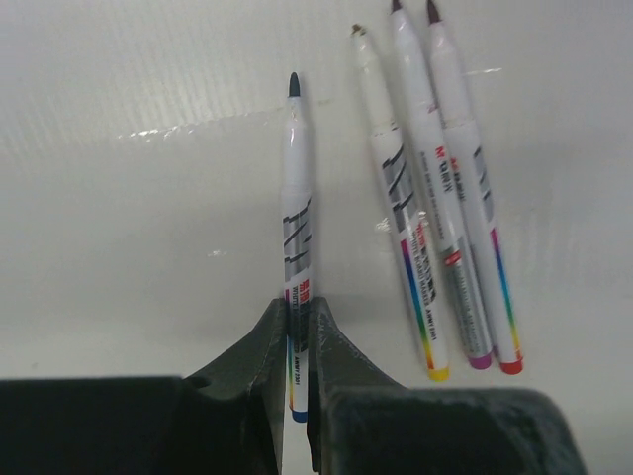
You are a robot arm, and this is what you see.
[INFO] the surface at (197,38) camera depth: 5 inches
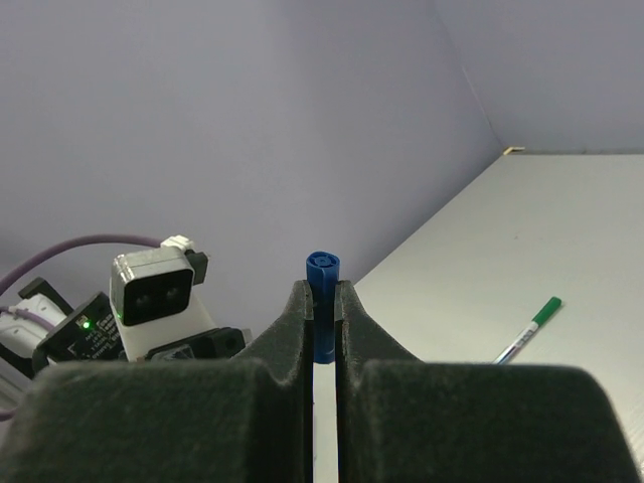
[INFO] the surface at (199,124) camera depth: 26 inches
